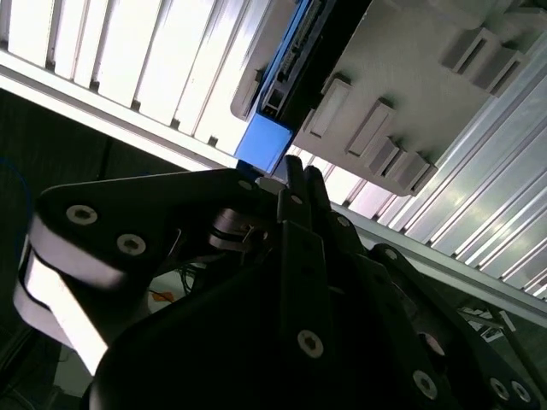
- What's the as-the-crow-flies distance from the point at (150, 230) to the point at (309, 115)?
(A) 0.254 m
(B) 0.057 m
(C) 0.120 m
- A
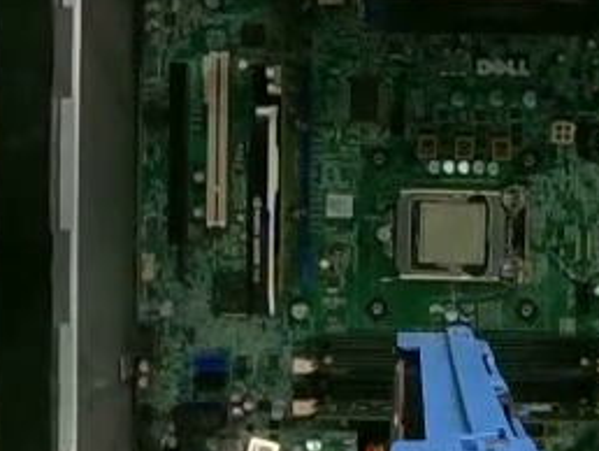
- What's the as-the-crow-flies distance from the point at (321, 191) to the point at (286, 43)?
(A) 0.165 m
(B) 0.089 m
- B
